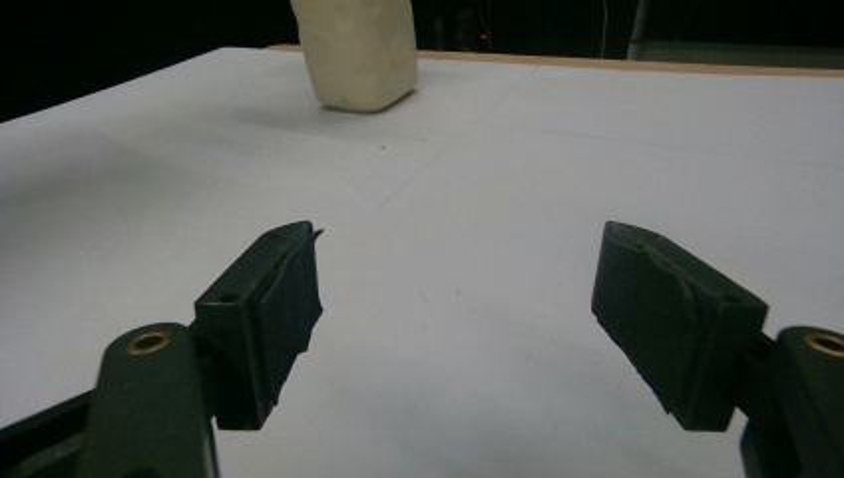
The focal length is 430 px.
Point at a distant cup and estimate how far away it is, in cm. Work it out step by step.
Location: (361, 52)
Endpoints: (305, 56), (417, 56)
Size in pixels = 417 - 305 = 112 px
Physical size ≈ 9.6 cm
Depth = focal length × physical size / size in pixels = 430 × 9.6 / 112 = 36.9 cm
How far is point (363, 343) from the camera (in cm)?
17.8
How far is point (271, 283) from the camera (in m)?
0.077
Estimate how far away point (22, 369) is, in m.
0.186
